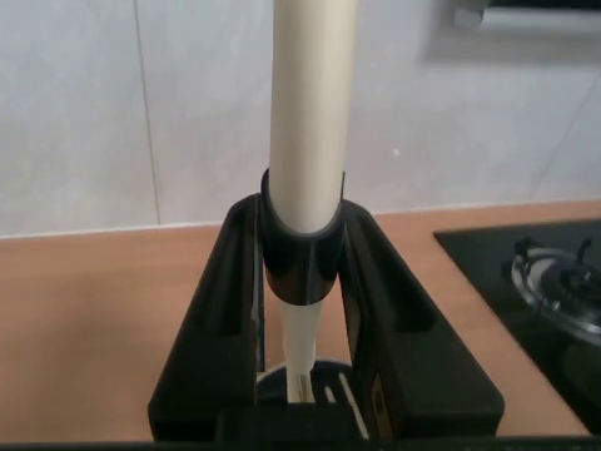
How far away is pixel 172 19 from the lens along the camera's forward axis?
50.3 centimetres

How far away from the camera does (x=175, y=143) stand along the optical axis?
1.996 ft

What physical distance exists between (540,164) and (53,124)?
2.980 feet

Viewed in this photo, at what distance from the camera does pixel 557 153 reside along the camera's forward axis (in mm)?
863

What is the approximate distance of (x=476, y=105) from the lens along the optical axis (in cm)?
72.9

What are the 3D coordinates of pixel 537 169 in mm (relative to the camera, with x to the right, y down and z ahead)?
(499, -117, 879)

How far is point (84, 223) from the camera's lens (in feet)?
2.128

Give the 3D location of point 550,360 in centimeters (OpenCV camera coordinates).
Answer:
(33.7, 18.2, 55.9)

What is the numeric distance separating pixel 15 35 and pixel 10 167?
18.9 centimetres

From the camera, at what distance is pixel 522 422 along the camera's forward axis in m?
0.480

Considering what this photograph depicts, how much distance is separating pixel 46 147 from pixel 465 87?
0.669 meters

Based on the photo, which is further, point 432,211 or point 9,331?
point 432,211

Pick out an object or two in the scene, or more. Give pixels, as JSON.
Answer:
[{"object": "rounded handle", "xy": [311, 102]}]

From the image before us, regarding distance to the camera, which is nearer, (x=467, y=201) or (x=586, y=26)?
(x=586, y=26)

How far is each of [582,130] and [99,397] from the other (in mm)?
967

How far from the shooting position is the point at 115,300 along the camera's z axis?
546 millimetres

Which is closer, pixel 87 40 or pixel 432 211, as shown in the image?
pixel 87 40

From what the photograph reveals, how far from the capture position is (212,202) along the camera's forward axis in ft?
2.293
